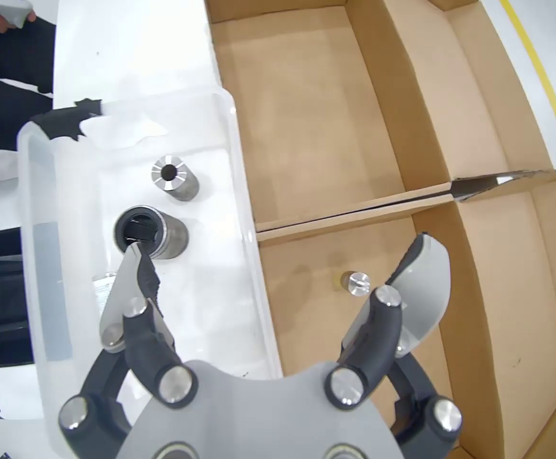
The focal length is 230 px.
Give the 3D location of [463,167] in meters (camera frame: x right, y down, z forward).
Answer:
(0.204, -0.068, 0.243)

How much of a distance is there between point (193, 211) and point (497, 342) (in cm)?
36.7

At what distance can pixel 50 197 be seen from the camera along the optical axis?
0.208 m

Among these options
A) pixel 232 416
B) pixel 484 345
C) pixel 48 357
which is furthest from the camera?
pixel 484 345

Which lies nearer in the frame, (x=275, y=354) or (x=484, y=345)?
(x=275, y=354)

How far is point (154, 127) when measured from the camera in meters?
0.229

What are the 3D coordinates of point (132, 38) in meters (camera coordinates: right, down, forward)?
(-0.210, -0.275, 0.300)

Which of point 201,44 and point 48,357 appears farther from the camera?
point 201,44

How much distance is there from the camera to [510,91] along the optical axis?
314 mm

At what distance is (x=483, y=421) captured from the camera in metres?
0.235

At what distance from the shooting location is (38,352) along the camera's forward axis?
169 mm

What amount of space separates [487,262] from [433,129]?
15.3 cm

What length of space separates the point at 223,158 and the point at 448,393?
0.415 meters

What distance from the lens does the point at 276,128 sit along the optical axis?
295 mm

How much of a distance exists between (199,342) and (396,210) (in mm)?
262

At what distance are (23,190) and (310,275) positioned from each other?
0.965ft

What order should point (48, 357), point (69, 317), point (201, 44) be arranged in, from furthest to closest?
point (201, 44) > point (69, 317) > point (48, 357)

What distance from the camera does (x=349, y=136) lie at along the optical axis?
299 millimetres

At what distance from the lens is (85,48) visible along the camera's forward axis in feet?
0.965

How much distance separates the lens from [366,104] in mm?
305

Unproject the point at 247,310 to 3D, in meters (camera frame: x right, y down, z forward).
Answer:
(-0.037, 0.096, 0.273)

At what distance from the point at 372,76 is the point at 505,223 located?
0.251 meters

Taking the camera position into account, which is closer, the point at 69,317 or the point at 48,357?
the point at 48,357
